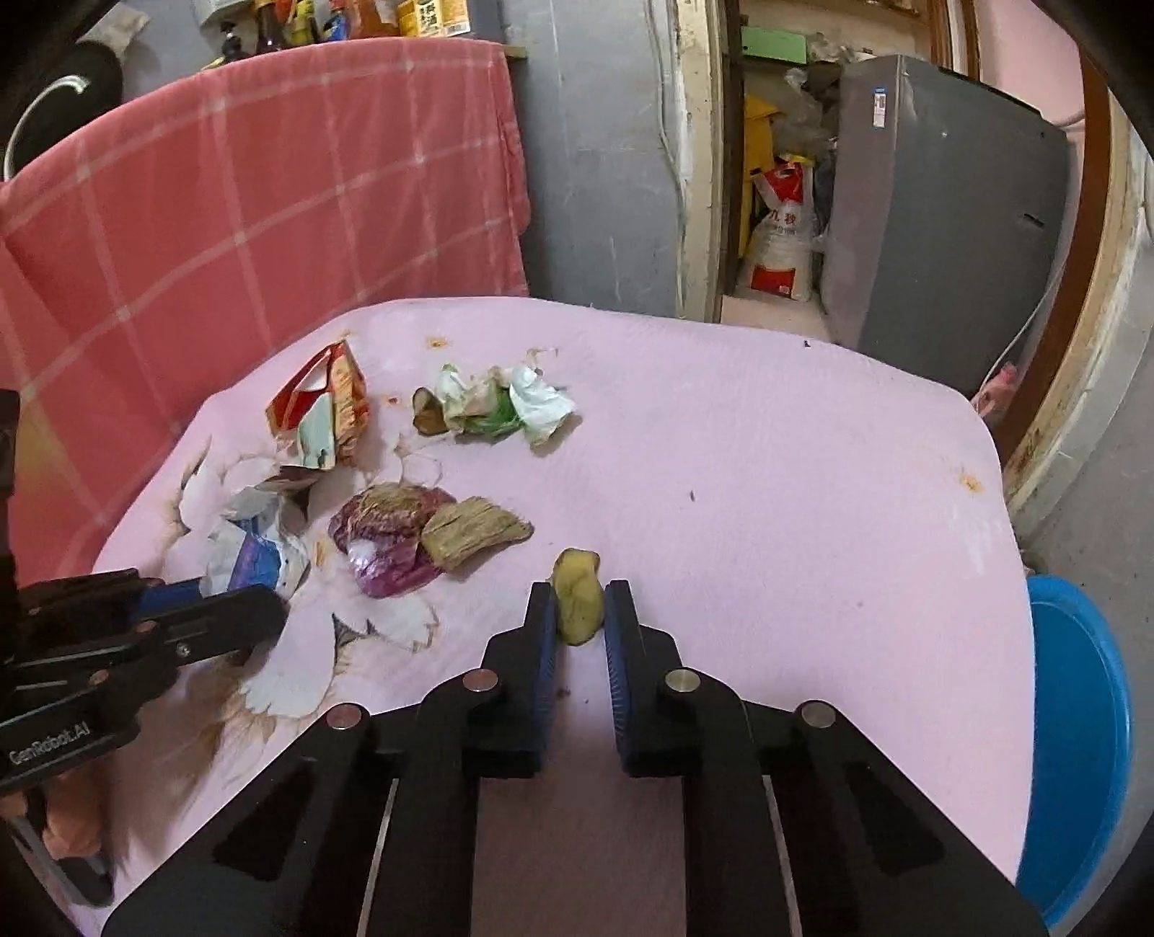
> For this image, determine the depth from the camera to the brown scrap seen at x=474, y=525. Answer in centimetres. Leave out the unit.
13.5
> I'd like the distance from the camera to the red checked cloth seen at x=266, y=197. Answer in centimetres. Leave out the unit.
21.5
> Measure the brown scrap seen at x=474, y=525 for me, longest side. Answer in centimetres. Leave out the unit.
2.9
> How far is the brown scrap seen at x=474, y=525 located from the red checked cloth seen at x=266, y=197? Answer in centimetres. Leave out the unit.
30.4
